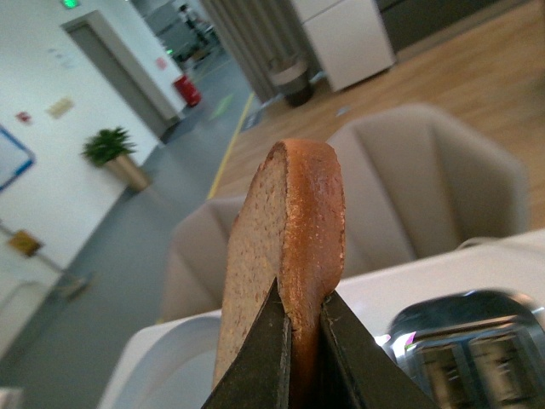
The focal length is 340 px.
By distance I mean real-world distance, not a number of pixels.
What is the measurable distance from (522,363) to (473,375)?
0.056 m

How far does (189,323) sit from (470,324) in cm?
29.1

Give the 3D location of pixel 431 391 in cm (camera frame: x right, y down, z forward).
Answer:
(16.4, 18.9, 34.7)

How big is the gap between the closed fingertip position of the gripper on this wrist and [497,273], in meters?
0.601

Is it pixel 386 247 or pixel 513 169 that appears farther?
pixel 386 247

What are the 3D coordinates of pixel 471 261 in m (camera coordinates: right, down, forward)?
(0.359, 0.095, 0.607)

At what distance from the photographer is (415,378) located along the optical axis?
1.116 feet

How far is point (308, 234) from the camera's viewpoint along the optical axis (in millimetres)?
89

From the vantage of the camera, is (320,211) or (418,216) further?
(418,216)

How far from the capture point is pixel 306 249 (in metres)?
0.087

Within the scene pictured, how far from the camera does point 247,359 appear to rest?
66mm

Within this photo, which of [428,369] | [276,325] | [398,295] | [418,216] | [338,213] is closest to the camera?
[276,325]

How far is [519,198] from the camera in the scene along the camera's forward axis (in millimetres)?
711

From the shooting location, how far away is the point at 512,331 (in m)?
0.323

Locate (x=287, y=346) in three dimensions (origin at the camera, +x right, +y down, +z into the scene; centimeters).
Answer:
(0.3, 2.9, 7.0)

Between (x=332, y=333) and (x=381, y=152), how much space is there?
78.2 centimetres

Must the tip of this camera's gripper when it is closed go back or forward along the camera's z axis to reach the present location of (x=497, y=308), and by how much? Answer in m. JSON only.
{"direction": "forward", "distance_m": 0.241}

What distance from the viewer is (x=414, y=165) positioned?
793 millimetres

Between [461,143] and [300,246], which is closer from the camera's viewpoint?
[300,246]

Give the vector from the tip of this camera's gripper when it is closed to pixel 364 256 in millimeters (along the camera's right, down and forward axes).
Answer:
(224, 97, 750)

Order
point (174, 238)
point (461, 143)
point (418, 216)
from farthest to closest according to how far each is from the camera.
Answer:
point (174, 238) > point (418, 216) > point (461, 143)

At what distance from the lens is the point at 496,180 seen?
719mm

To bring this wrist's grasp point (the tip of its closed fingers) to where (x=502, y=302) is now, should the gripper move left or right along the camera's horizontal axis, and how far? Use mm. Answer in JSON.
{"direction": "right", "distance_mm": 228}

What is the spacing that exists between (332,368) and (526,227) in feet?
2.786

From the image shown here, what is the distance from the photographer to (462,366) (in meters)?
0.332

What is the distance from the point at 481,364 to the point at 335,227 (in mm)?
319

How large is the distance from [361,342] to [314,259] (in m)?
0.024
